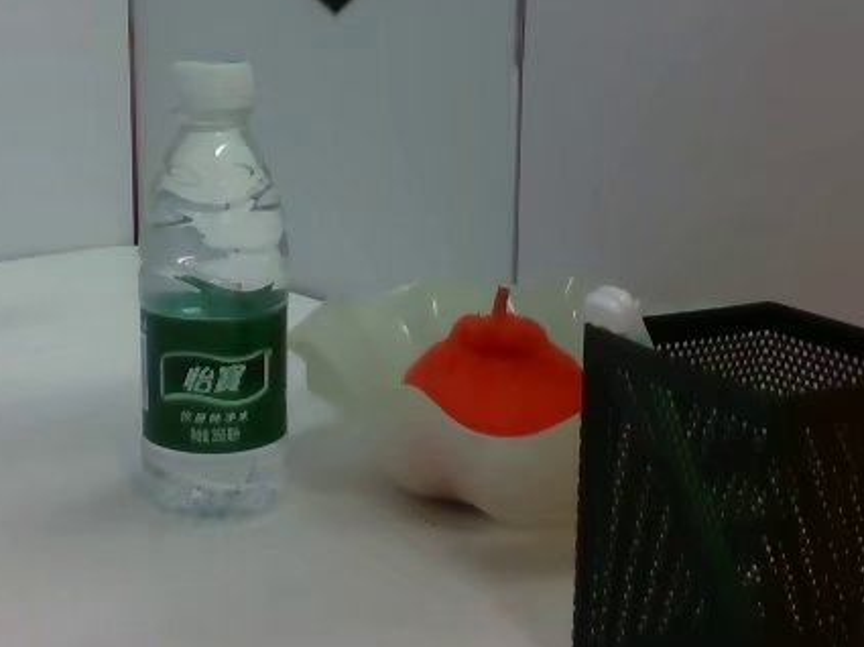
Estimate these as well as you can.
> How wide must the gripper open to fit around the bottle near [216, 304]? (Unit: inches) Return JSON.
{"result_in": 2}
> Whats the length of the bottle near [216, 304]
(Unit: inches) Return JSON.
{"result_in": 7}
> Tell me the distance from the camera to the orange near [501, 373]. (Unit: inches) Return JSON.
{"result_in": 19}
